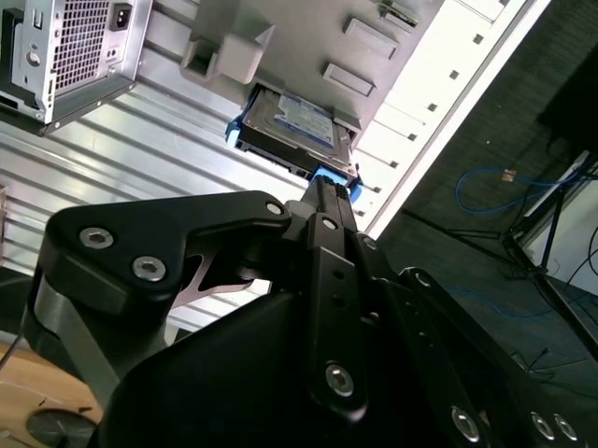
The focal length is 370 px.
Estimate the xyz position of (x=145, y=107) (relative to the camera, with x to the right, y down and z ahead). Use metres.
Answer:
(-0.180, -0.135, 0.434)

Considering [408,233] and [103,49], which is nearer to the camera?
[103,49]

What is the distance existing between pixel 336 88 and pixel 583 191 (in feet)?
3.995

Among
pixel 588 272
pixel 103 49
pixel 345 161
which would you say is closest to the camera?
pixel 345 161

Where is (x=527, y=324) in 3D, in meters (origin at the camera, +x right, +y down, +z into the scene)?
(1.070, 0.478, 1.708)

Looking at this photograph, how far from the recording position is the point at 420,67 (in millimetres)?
399

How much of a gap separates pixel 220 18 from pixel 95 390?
0.391 metres

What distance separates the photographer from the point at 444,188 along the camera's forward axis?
4.493ft

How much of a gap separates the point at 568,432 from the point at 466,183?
1410mm

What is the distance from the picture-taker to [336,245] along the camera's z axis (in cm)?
11.2

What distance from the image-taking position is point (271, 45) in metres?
0.386

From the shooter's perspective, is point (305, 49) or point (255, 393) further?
point (305, 49)

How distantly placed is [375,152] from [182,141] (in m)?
0.237

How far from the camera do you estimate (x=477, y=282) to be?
1586 millimetres

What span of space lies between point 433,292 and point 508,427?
42 mm

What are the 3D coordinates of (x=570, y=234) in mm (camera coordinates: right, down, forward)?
(972, 46, 1305)

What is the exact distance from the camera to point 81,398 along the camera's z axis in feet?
3.090

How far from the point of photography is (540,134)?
49.38 inches

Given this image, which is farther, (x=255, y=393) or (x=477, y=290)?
(x=477, y=290)

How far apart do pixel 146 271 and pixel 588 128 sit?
156.6 centimetres

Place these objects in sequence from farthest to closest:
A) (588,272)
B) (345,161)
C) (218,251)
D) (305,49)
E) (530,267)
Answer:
(588,272) → (530,267) → (305,49) → (345,161) → (218,251)

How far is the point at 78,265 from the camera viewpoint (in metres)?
0.069

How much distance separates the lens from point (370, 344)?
87mm
